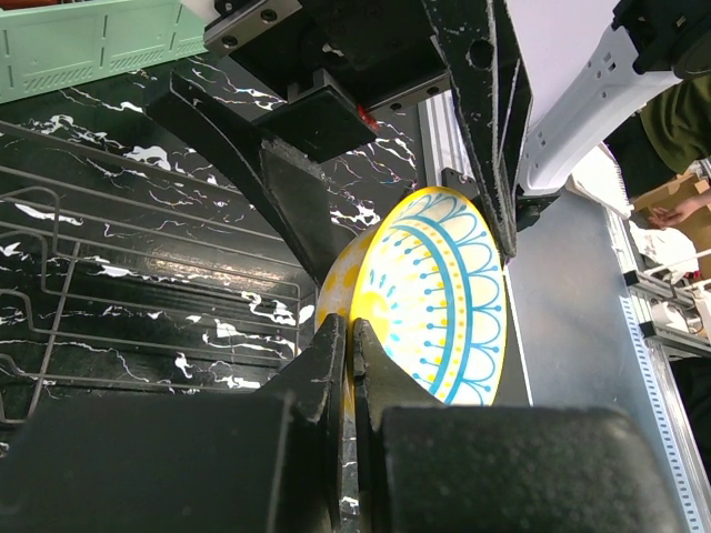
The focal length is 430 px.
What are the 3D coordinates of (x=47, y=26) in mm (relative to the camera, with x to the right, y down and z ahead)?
(-244, -193, 338)

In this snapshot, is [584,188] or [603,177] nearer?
[584,188]

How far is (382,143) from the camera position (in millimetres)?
628

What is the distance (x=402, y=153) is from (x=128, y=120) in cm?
36.9

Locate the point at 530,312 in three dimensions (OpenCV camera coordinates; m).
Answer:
(0.267, 0.065, 0.665)

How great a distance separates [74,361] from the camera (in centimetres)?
32.7

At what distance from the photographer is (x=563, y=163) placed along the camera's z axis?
0.461 m

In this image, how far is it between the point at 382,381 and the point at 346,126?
15.8cm

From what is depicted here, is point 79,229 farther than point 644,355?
No

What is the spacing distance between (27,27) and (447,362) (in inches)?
15.42

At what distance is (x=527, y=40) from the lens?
0.728 meters

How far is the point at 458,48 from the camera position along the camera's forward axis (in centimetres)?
14.2

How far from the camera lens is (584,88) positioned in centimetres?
40.1

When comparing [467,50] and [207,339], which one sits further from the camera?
[207,339]

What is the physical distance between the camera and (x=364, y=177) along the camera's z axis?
0.582 m

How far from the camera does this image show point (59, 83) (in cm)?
39.5

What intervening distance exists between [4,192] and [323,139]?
29.3 cm
